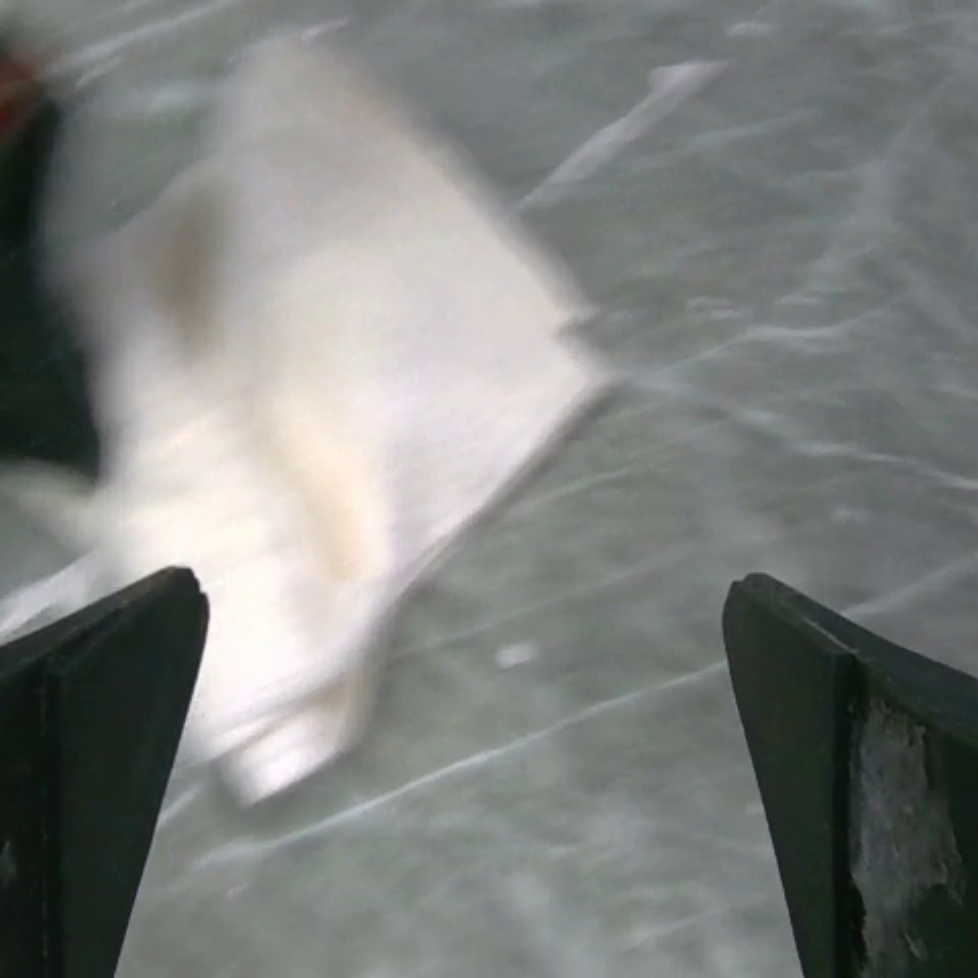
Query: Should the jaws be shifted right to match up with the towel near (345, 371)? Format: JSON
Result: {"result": false}
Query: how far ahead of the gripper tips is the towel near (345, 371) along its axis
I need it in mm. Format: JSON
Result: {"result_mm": 128}
